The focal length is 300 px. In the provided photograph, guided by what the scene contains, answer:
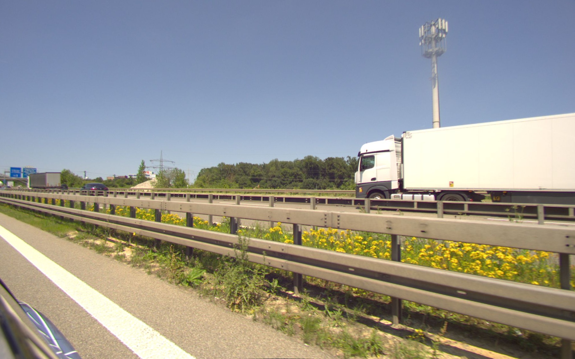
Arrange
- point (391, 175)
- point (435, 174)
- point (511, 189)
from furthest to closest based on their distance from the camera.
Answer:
point (391, 175), point (435, 174), point (511, 189)

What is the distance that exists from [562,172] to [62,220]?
19.4m

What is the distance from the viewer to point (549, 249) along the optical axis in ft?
7.19

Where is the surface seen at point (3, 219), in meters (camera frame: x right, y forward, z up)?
(-12.60, 13.45, -1.80)

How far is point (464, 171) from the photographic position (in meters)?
13.5

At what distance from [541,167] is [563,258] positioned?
12.3m

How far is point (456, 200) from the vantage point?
16.4ft

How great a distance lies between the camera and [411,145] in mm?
14973

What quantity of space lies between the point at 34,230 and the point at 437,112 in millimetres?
65432

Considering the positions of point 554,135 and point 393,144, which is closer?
point 554,135

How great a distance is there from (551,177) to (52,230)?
1794 cm

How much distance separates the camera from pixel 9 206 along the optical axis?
19264mm

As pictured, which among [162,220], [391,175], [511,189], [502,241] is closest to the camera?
[502,241]

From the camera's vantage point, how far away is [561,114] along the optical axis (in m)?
11.3

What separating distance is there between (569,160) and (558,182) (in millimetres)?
880

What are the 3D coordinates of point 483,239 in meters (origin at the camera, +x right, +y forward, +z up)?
(1.65, 2.46, -0.49)

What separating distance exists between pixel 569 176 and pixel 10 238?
19033 millimetres

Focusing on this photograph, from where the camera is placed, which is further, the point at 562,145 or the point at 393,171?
the point at 393,171

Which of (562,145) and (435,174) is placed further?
(435,174)

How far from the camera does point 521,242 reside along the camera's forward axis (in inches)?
89.8

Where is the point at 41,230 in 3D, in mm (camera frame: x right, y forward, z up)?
(-8169, 10095, -1710)

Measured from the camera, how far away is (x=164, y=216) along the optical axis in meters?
10.1

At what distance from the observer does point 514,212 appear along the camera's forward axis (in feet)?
14.7
